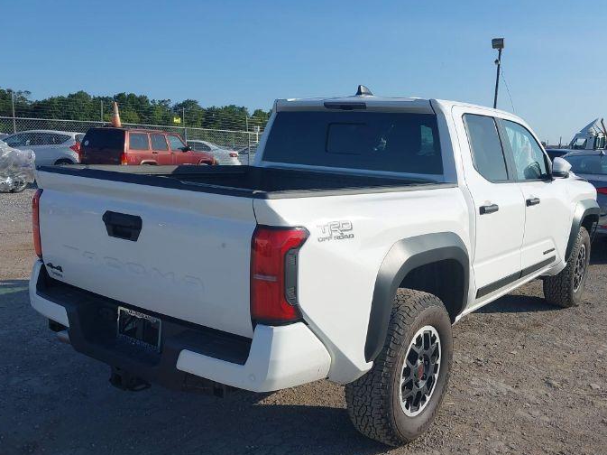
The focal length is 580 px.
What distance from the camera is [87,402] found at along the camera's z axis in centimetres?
366

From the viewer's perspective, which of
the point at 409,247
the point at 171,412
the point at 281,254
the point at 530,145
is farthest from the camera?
the point at 530,145

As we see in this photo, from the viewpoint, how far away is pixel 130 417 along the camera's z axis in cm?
351

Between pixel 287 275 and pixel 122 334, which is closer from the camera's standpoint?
pixel 287 275

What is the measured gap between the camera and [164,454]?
10.2 ft

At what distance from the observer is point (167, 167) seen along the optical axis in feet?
14.5

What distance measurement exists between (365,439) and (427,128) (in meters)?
2.07

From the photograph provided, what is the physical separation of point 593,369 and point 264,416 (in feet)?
8.56

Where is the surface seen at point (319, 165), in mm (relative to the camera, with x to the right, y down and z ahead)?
(126, -477, 4466)

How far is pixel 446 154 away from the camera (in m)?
3.83

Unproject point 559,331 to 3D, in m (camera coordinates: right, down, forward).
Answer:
(2.37, 0.96, 5.26)

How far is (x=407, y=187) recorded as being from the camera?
10.4 ft

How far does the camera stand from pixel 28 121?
67.2ft

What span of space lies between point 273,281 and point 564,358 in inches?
128

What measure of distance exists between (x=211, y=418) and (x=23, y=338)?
2.02m

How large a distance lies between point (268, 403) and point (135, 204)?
5.39 feet

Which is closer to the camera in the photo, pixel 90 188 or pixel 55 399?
pixel 90 188

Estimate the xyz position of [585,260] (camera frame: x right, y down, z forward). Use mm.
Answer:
(3021, 352, 6101)

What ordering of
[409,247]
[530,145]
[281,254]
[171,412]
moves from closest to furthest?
[281,254] → [409,247] → [171,412] → [530,145]

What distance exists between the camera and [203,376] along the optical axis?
8.35 ft

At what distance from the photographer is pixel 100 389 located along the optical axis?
12.6 feet

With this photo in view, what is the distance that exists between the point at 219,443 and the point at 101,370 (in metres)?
1.34

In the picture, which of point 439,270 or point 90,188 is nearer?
point 90,188
